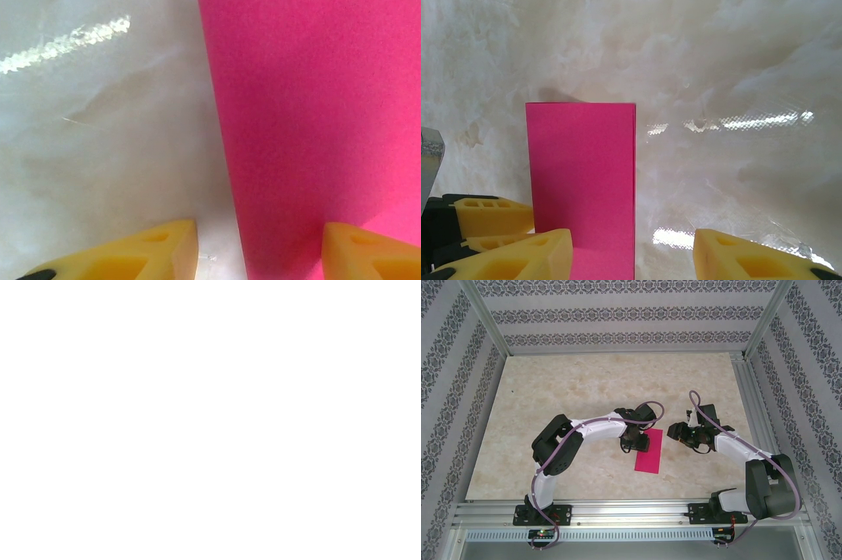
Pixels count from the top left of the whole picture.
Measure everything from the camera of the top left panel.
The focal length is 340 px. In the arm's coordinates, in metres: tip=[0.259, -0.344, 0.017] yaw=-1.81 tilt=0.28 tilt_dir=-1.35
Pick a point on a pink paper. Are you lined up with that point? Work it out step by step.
Pink paper: at (358, 76)
Spot straight below the gripper: (260, 236)
Offset right in the picture: about 0.025 m
Offset up in the picture: about 0.044 m
Picture right, in the arm's axes = (cos(yaw), sin(yaw)) = (cos(-1.81), sin(-1.81)) = (-0.237, -0.972)
Picture up, in the arm's axes = (-sin(yaw), cos(yaw)) = (0.972, -0.237)
Move = offset right * picture right + offset up * picture up = 0.025 * (-0.237, -0.972) + 0.044 * (0.972, -0.237) = (0.037, -0.035) m
Goal = tip + move = (0.259, -0.344) + (0.037, -0.035) = (0.296, -0.379) m
Length of the move = sqrt(0.037^2 + (-0.035)^2) = 0.051 m
Lined up (within 0.02 m)? 0.051 >= 0.02, so no
